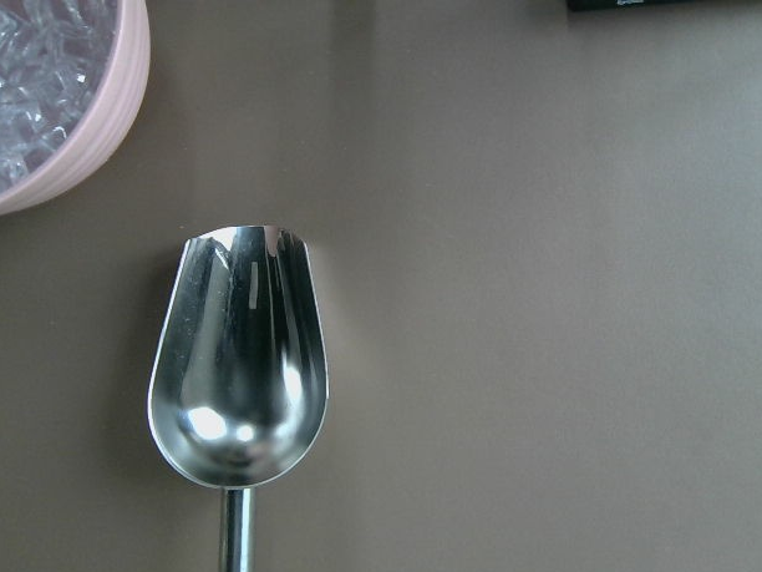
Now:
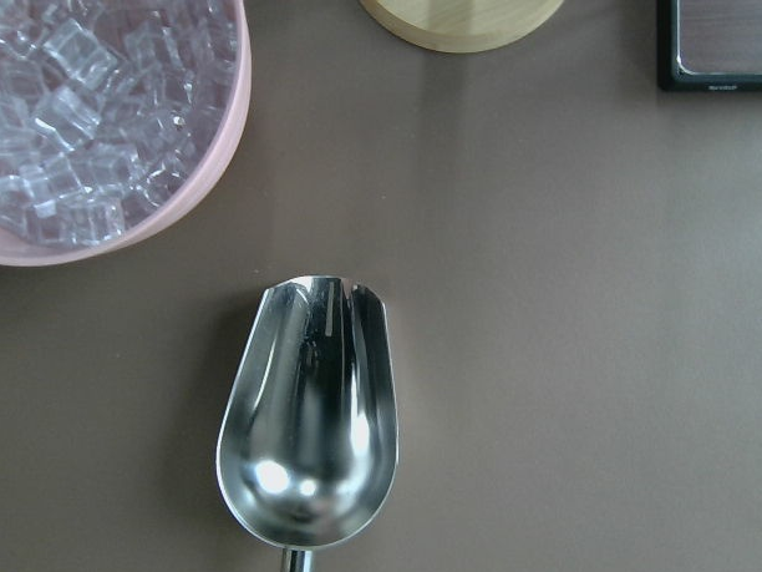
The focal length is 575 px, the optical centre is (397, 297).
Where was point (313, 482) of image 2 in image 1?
[250, 428]
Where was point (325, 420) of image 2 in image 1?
[259, 367]
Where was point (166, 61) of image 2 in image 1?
[66, 21]
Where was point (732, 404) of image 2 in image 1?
[667, 319]
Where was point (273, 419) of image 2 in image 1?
[206, 369]
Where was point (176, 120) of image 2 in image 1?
[81, 77]
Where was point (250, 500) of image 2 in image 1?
[187, 447]
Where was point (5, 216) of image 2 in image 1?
out of view
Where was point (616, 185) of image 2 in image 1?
[533, 109]
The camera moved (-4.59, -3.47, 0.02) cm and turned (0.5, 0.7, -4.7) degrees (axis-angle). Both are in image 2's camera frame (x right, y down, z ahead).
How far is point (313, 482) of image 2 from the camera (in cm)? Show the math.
In image 1: (250, 428)
Lens distortion: small
Corrected for the turn = (250, 428) rotated by (-0.5, -0.7, 4.7) degrees = (232, 421)
Parallax in x = 232 - 313 = -81 px
Pixels from centre = 232 - 397 = -165 px
Depth = (focal length * move right - pixels from centre * move ahead) / parallax = (575 * (-4.59) - (-165) * 0.02) / (-81) = (-2639.25 - (-3.3)) / (-81) = -2635.95 / (-81) = 32.5 cm
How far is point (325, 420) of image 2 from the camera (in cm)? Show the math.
In image 1: (259, 367)
Lens distortion: small
Corrected for the turn = (259, 367) rotated by (-0.5, -0.7, 4.7) degrees = (246, 360)
Parallax in x = 246 - 325 = -79 px
Pixels from centre = 246 - 397 = -151 px
Depth = (focal length * move right - pixels from centre * move ahead) / parallax = (575 * (-4.59) - (-151) * 0.02) / (-79) = (-2639.25 - (-3.02)) / (-79) = -2636.23 / (-79) = 33.4 cm
